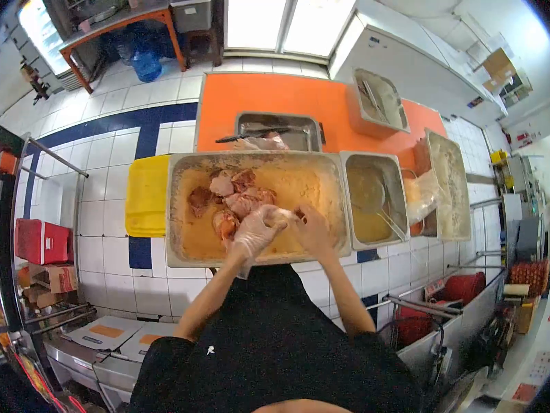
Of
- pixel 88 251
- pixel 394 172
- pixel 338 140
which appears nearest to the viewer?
pixel 394 172

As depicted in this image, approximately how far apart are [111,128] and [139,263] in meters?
1.22

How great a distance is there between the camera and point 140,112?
1.56m

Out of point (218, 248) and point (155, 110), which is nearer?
point (218, 248)

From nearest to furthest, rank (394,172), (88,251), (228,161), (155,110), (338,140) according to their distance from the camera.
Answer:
(228,161), (394,172), (338,140), (88,251), (155,110)

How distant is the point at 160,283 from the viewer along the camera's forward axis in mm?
1303

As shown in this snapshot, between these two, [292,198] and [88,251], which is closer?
[292,198]

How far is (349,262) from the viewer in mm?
1609

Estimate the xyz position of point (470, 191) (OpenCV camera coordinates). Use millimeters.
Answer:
(2394, -172, 1757)

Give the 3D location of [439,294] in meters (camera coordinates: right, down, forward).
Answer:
(1.663, 0.892, 1.523)

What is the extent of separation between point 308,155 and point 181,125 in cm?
132.1

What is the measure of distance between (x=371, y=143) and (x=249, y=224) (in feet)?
2.29

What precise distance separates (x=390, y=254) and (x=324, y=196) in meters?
1.32

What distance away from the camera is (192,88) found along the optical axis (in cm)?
160.7

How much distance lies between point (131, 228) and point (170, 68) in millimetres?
1606

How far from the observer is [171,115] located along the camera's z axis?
1563 mm

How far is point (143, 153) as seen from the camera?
145.0cm

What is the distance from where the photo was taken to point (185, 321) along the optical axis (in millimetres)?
352

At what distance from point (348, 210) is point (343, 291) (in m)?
0.26

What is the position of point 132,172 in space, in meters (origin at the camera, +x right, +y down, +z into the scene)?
(-0.655, -0.156, 0.810)

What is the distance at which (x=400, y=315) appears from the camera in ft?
4.29

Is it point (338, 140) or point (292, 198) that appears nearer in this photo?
point (292, 198)

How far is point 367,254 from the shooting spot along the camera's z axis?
156.8cm
